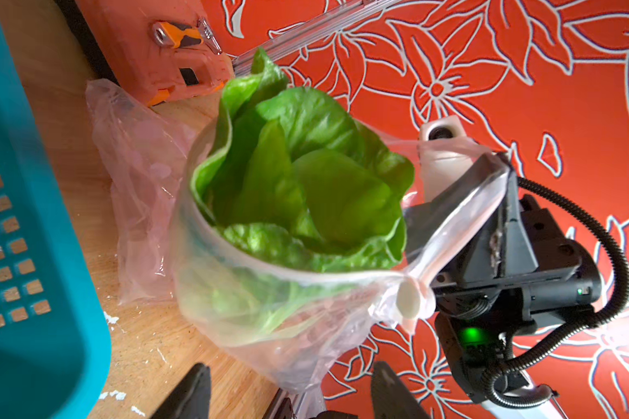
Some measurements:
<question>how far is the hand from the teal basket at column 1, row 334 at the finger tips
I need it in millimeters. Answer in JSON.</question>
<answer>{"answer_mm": 160}</answer>
